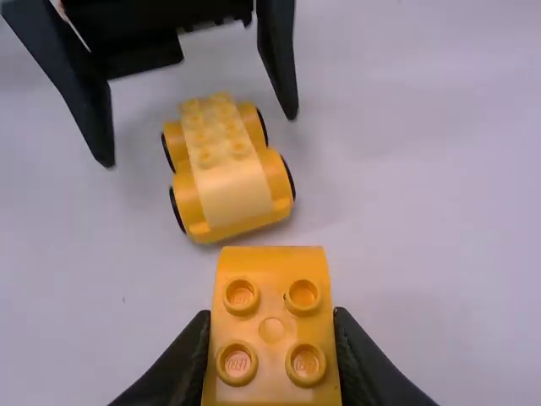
Input: Which object lies further away from the lens, the rounded block at pixel (x=270, y=331) or point (x=473, y=373)?
Output: Point (x=473, y=373), it's more distant.
Input: Which object lies further away from the lens, point (x=122, y=57) or point (x=96, y=106)?
Output: Point (x=122, y=57), it's more distant.
Input: Which object lies further away from the lens, point (x=349, y=214) or point (x=308, y=296)?
Output: Point (x=349, y=214), it's more distant.
Input: How far is the rounded block at pixel (x=270, y=331) located from point (x=308, y=296)?
Output: I get 0.013 m.
Input: How far away from the viewer does point (x=351, y=239) sit?
Output: Approximately 0.167 m.
